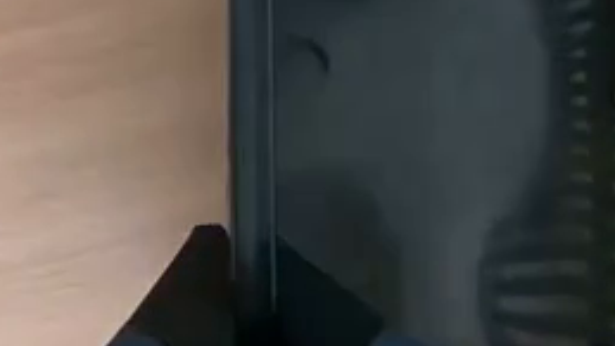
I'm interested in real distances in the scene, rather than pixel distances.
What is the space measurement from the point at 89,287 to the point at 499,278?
0.09 meters

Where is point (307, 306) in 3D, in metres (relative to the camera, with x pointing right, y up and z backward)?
(0.000, -0.014, -0.082)

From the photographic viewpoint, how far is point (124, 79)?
0.14 m

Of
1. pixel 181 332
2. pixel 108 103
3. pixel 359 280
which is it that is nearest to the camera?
pixel 181 332

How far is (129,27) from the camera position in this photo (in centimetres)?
13.8

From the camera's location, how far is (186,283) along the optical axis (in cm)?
8.5

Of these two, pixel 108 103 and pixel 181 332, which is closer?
pixel 181 332

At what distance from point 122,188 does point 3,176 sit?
0.02 metres

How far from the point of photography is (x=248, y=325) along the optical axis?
8.4cm

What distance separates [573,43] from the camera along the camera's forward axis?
6.77 inches

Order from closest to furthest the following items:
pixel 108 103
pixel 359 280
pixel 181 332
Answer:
pixel 181 332 < pixel 108 103 < pixel 359 280

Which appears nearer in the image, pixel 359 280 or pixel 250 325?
pixel 250 325

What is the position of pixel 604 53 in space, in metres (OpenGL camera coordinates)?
(0.061, 0.026, -0.174)

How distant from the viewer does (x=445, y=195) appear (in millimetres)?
169

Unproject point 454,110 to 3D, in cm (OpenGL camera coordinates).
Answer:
(2.9, 1.3, -16.7)

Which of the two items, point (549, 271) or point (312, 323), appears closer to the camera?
point (312, 323)

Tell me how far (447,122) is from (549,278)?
0.04m

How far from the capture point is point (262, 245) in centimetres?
8.8

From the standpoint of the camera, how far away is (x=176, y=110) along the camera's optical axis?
145mm

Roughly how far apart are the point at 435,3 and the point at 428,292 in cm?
6.0

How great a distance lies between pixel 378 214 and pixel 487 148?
0.03m

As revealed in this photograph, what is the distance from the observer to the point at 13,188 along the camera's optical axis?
13.9cm

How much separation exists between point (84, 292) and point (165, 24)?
55mm
